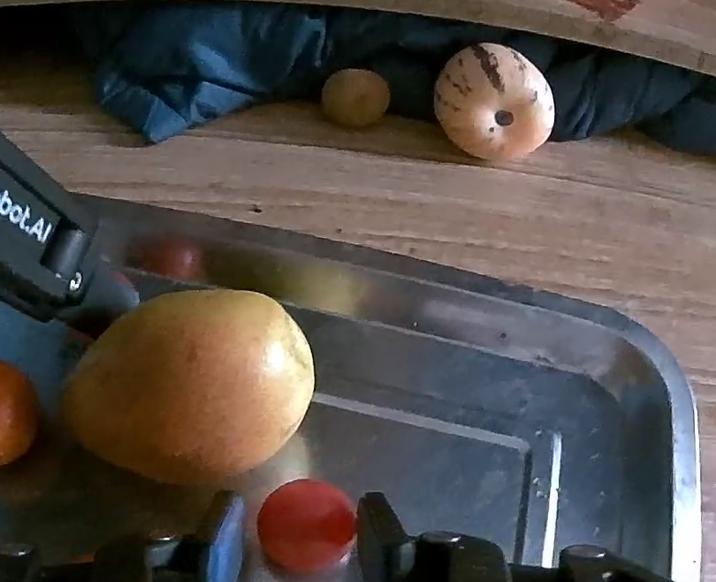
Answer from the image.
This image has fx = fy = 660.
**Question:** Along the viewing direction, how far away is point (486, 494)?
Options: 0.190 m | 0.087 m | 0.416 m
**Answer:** 0.190 m

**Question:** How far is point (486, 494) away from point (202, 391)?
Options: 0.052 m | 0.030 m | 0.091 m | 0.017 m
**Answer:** 0.091 m

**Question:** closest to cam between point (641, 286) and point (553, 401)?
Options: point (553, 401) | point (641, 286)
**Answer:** point (553, 401)

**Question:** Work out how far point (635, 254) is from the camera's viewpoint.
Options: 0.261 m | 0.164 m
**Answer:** 0.261 m

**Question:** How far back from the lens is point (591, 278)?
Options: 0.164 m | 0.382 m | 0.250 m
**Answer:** 0.250 m

